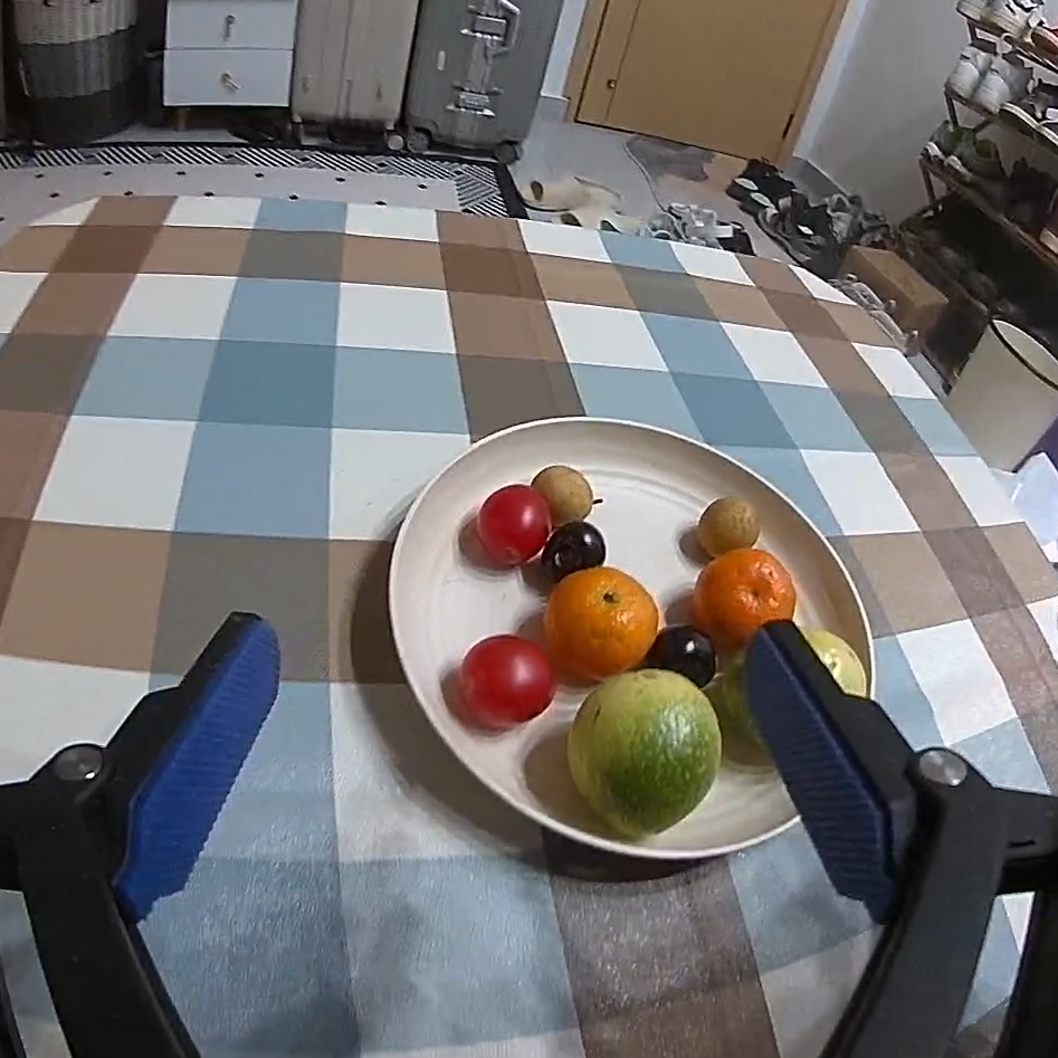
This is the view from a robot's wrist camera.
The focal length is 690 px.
- To get rid of the part of the checked cloth at <179, 415> with a single half-width crop, which side should I cut away, left or right?
= left
- Dragging the checked cloth at <179, 415> to the right in the image: away from the centre or toward the centre?
= toward the centre
